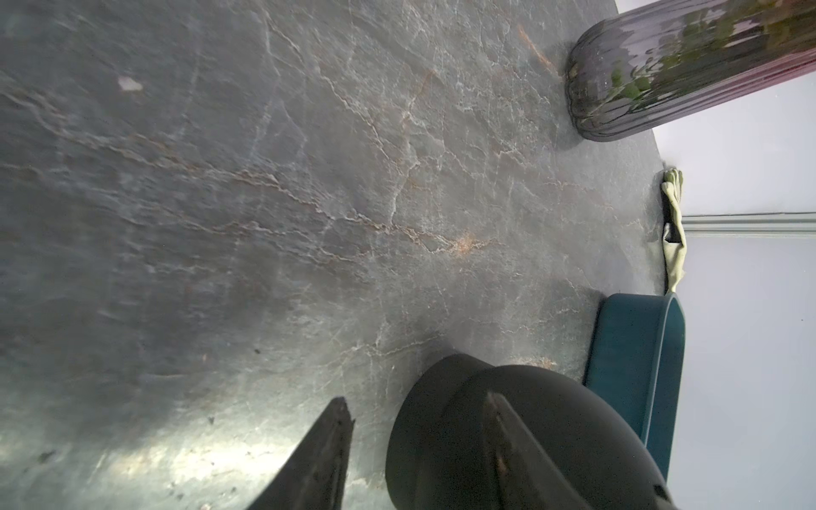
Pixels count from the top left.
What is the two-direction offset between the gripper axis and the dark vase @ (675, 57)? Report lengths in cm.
It's 20.9 cm to the right and 11.4 cm up.

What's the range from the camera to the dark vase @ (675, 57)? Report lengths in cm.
It's roughly 22.6 cm from the lens.

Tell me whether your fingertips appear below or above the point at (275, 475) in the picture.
The fingertips appear above the point at (275, 475) in the picture.

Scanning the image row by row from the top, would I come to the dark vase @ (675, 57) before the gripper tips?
Yes.

